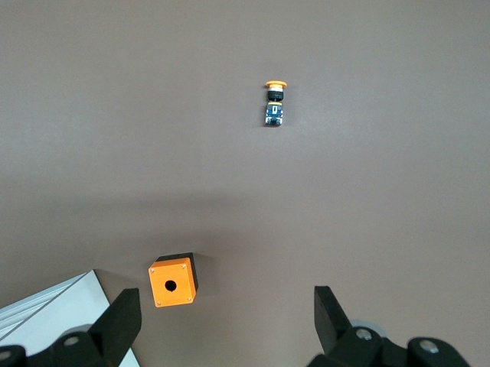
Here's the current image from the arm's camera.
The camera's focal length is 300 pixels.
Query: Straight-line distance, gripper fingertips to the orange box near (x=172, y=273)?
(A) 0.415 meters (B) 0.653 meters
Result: A
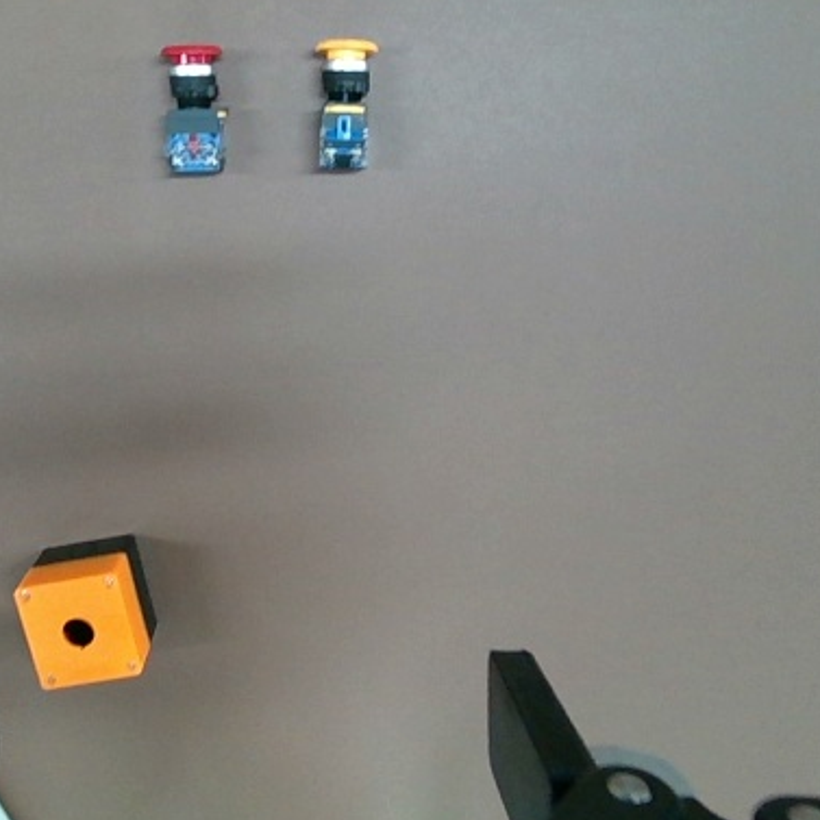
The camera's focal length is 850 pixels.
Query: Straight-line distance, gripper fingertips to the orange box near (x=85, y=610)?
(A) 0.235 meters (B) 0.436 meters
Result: B
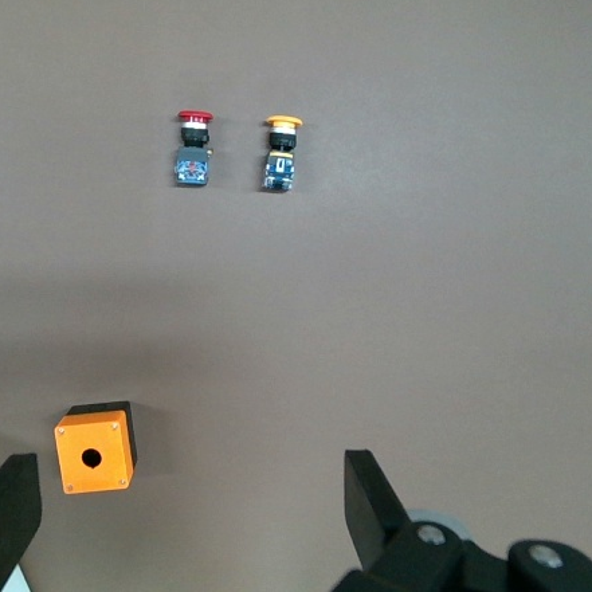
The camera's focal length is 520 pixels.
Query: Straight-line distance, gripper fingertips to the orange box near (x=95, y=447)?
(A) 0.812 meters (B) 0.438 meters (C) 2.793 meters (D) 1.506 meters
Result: B
